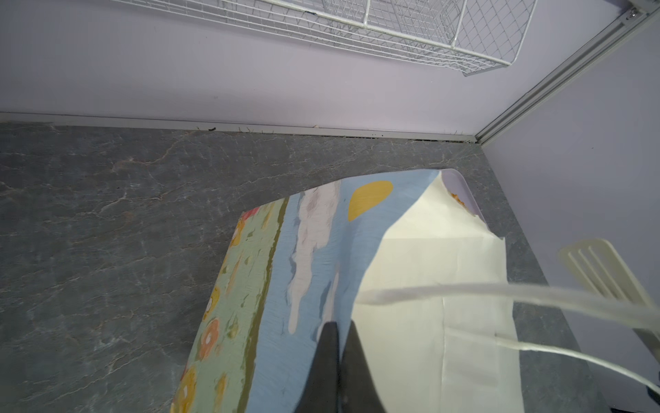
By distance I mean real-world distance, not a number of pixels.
[request] Give me the direct distance from pixel <344, 334> to pixel <110, 30>. No need to be exact. Tell me briefly.
[reply] Somewhere around 0.46 m.
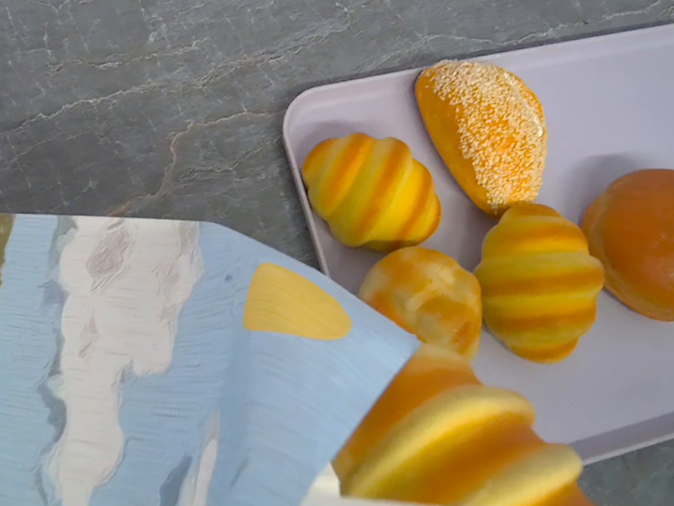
[request] Give me the direct distance from pixel <622, 488> to pixel <366, 110>. No need to be exact. Tell me briefly.
[reply] Somewhere around 0.28 m.
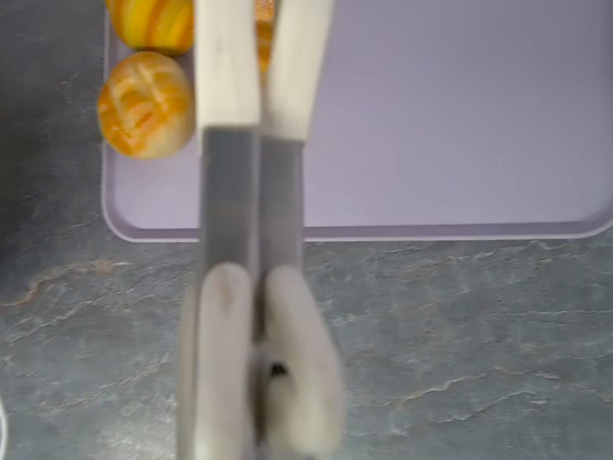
[request] Give me the direct distance from pixel <350, 267> to pixel <142, 342>. No need to be exact. Tell me briefly.
[reply] Somewhere around 0.18 m.
